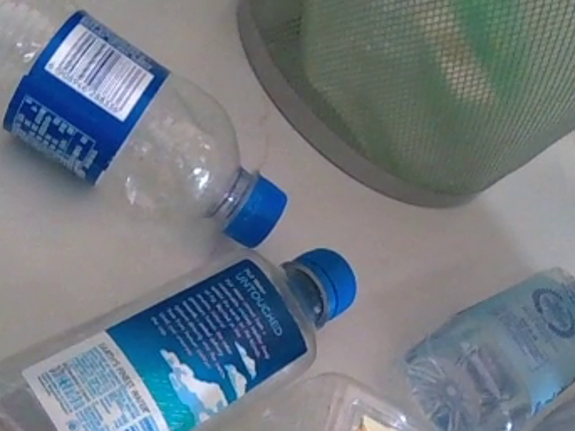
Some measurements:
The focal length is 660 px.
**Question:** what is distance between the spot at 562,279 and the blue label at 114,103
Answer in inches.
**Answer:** ~9.4 in.

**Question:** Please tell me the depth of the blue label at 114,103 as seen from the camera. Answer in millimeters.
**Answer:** ~251 mm.

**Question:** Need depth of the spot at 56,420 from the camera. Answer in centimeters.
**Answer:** ~17.9 cm.

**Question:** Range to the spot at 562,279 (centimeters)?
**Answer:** ~34.3 cm.

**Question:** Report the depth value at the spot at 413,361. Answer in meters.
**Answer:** ~0.296 m.

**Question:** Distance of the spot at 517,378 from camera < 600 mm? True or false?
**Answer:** True.

